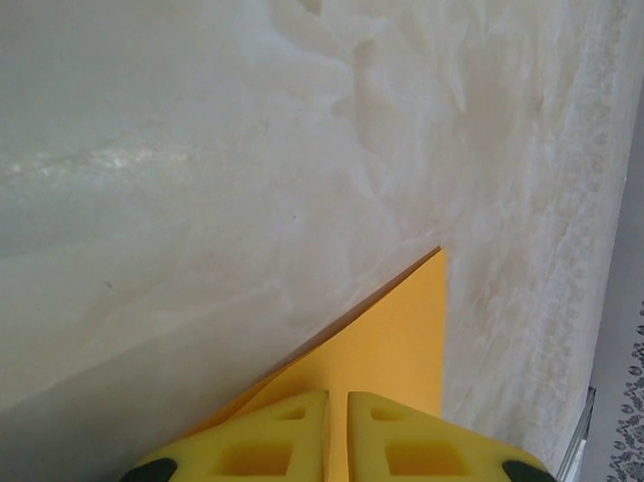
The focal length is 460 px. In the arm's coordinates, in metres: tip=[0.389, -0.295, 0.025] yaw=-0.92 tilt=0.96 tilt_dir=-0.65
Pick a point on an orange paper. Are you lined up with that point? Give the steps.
Orange paper: pixel (386, 355)
Going straight down, the gripper lands at: (305, 399)
Gap right in the picture ≈ 0.032 m
Gap up in the picture ≈ -0.003 m
Picture right, in the arm's axes = (cos(yaw), sin(yaw)) = (cos(-0.92), sin(-0.92)) = (0.606, -0.796)
Picture up, in the arm's axes = (-sin(yaw), cos(yaw)) = (0.796, 0.606)
Move = gap right × picture right + gap up × picture up = 0.032 × (0.606, -0.796) + (-0.003) × (0.796, 0.606) = (0.017, -0.027) m
New position = tip + move = (0.389, -0.295) + (0.017, -0.027) = (0.406, -0.322) m
Length of the move = √(0.017² + (-0.027)²) = 0.032 m
Lined up (within 0.02 m)? 0.032 ≥ 0.02, so no
